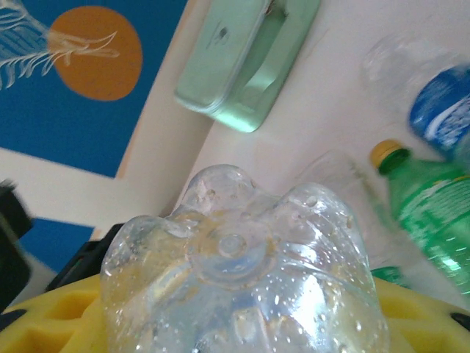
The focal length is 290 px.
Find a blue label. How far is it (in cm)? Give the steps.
Location: (439, 115)
Endpoints: (439, 73), (439, 151)
Span in pixels = 151 - 73 = 78 px
Physical span ≈ 5.5 cm
Depth = focal length × physical span / span in pixels = 290 × 5.5 / 78 = 20.4 cm
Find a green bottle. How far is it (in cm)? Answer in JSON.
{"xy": [428, 190], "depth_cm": 19.1}
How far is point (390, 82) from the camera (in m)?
0.24
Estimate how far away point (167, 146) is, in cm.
64.0
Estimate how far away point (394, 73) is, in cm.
23.6
